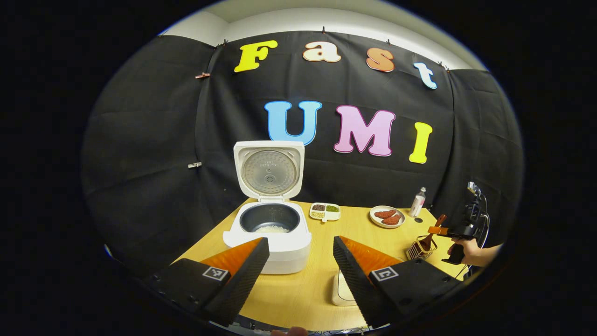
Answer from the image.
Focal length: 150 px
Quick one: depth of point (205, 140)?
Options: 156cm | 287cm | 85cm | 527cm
85cm
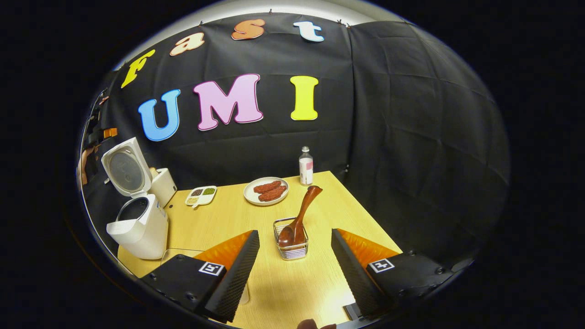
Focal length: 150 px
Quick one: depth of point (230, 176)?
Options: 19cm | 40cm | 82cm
82cm
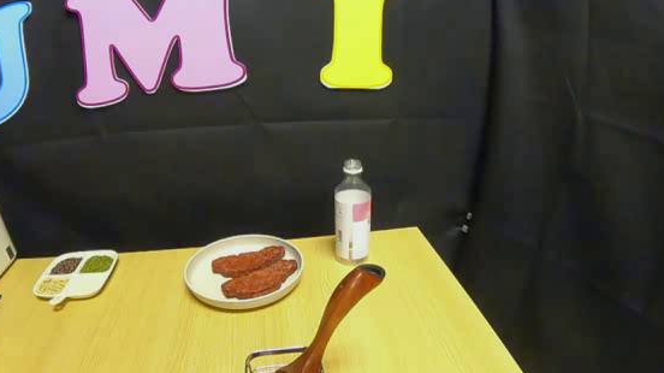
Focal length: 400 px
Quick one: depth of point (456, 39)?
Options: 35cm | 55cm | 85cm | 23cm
85cm
